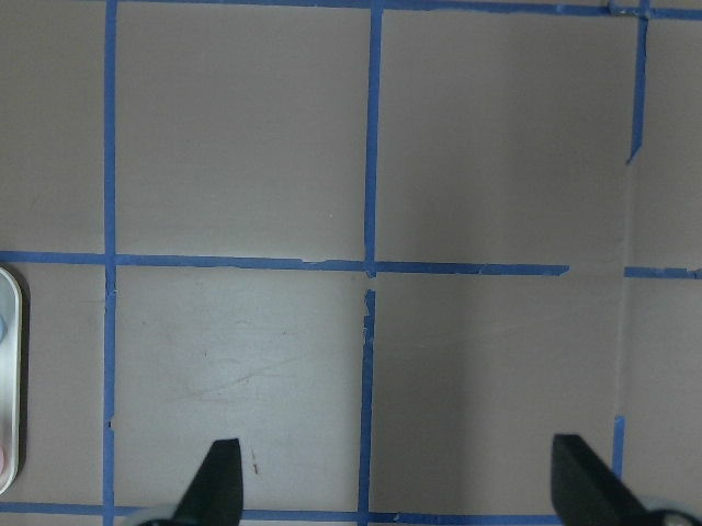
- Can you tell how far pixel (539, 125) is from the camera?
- Roughly 47.0 cm
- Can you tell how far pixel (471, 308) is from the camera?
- Roughly 47.7 cm
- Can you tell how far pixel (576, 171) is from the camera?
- Roughly 47.2 cm
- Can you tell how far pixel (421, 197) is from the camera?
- Roughly 47.2 cm
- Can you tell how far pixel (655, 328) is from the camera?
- Roughly 48.0 cm
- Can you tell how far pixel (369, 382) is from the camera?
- Roughly 48.0 cm
